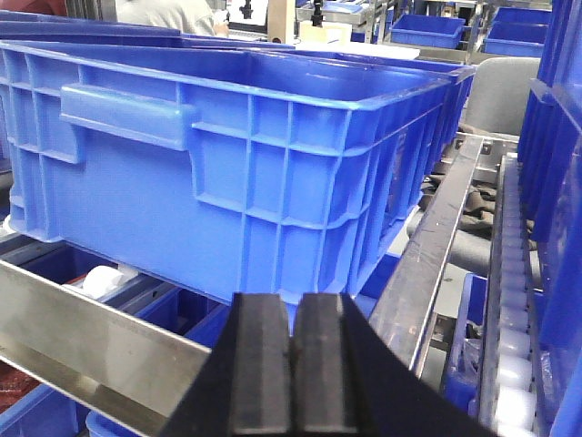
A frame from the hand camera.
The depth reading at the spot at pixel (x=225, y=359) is 86 millimeters.
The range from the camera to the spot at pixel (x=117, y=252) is 361 millimeters.
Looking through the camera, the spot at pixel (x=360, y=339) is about 91 millimeters away.
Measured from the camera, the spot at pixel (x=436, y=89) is 494 millimeters away.
